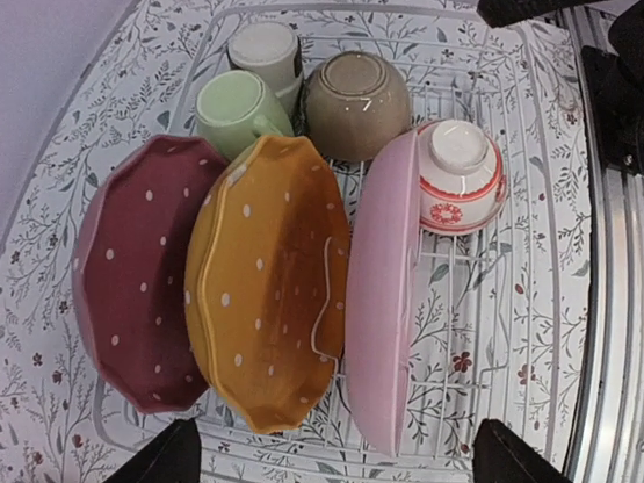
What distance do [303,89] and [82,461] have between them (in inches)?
17.65

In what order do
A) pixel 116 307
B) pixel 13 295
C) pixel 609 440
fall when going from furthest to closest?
pixel 13 295
pixel 609 440
pixel 116 307

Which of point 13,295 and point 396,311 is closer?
point 396,311

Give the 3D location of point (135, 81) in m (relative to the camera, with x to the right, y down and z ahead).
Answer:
(-0.263, -0.223, 0.484)

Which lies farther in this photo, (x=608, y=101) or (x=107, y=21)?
(x=107, y=21)

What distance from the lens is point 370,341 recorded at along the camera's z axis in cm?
16.7

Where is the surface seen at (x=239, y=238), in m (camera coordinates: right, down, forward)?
(-0.045, -0.002, 0.215)

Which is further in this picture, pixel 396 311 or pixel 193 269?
pixel 193 269

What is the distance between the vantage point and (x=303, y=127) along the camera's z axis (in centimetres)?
38.6

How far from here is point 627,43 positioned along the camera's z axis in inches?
11.31

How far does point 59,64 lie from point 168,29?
18.2 cm

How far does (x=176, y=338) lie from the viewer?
0.270m

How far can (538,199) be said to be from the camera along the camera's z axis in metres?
0.361

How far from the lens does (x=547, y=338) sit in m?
0.316

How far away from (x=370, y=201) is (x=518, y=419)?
259 millimetres

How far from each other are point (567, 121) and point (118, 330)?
0.486 meters

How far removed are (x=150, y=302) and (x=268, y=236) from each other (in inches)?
3.59

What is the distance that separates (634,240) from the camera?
331mm

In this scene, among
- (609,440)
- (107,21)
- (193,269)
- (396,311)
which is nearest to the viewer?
(396,311)

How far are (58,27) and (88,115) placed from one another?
165 mm

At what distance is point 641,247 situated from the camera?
0.327 meters

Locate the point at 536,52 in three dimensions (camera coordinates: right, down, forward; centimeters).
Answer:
(28.0, -24.9, 42.6)

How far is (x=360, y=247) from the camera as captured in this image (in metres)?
0.177
